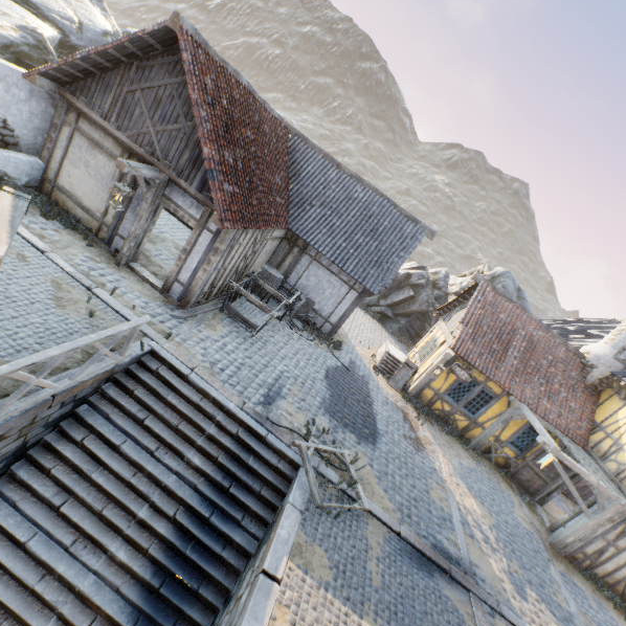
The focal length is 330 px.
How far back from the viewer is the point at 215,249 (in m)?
8.97

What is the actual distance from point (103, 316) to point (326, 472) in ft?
20.4

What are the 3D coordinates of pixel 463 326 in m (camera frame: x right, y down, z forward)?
(6.16, 0.52, 13.82)

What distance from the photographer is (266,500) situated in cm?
706

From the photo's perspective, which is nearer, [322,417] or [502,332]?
[322,417]

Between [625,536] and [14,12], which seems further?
[14,12]

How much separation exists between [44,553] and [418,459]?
31.7ft

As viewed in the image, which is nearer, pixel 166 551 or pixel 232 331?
pixel 166 551

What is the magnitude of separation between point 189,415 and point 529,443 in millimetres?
13930

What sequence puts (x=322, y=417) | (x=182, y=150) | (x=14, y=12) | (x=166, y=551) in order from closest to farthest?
(x=166, y=551), (x=182, y=150), (x=322, y=417), (x=14, y=12)

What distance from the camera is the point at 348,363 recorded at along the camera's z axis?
45.2ft

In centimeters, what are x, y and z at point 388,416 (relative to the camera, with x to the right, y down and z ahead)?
(276, 374, 1222)

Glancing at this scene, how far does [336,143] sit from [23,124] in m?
74.3

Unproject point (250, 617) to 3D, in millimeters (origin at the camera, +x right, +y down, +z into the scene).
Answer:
(-872, 4244, 4676)

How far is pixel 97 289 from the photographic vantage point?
8.05 meters

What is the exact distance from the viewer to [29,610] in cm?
522

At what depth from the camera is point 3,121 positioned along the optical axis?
8495 mm

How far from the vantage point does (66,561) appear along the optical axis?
5635mm

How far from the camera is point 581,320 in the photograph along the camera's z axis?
2081 centimetres

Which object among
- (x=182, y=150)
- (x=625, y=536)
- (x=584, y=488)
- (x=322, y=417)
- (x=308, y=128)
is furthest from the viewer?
(x=308, y=128)

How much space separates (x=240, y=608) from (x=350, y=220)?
1209cm

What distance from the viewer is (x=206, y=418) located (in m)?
7.48

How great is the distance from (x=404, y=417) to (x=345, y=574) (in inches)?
294
